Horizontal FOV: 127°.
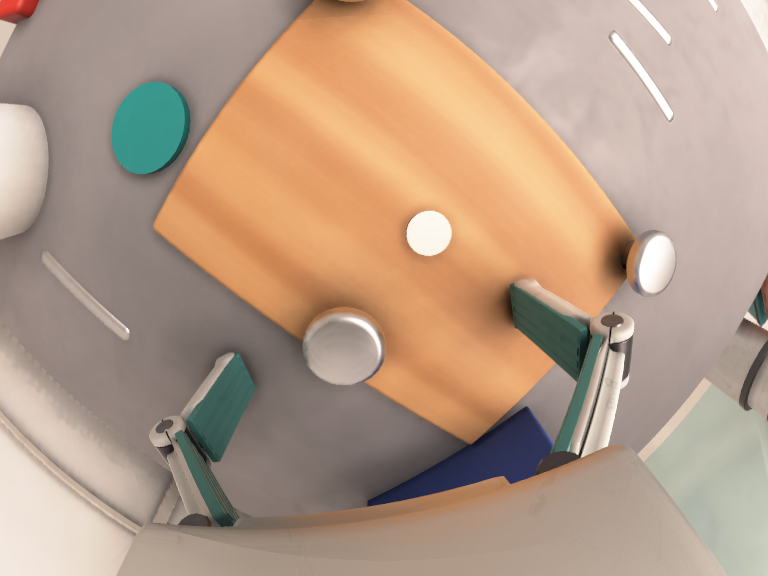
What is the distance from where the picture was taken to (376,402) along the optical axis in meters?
0.186

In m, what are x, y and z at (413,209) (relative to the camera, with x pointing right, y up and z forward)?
(0.013, 0.034, 0.149)

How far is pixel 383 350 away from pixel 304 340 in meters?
0.033

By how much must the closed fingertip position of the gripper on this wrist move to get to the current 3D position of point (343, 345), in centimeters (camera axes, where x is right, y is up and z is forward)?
(-1.4, 0.2, -2.9)

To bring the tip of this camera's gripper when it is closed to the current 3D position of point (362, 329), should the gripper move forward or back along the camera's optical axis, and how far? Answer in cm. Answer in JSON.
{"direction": "back", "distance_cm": 3.1}

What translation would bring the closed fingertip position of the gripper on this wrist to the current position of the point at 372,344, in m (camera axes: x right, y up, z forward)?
(-0.002, 0.002, -0.029)

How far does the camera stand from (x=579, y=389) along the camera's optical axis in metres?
0.082

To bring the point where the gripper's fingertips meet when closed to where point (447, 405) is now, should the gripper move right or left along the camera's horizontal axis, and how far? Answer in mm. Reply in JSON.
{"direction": "right", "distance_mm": 39}

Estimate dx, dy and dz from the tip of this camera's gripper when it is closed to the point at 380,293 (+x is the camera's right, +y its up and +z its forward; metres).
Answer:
(0.002, 0.023, -0.010)

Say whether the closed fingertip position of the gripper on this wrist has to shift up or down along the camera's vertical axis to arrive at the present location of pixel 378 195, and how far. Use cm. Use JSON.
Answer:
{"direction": "up", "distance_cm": 6.6}

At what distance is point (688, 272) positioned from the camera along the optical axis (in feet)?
0.576

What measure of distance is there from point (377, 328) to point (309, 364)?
3.3cm

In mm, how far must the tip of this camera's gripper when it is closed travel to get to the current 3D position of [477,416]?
78

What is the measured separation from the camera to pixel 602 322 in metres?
0.104

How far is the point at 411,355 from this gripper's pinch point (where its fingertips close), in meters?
0.019

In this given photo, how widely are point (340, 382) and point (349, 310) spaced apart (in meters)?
0.033

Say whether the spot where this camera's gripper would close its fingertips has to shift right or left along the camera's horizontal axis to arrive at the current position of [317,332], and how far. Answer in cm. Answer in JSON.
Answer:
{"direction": "left", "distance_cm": 2.4}

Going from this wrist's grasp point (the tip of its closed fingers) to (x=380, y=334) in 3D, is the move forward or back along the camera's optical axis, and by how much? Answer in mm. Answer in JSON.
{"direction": "back", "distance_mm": 28}

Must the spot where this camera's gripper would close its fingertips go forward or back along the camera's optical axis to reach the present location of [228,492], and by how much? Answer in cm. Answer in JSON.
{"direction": "forward", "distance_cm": 3.7}

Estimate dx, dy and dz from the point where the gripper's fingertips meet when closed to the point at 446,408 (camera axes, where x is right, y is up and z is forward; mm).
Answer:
(38, -42, 14)
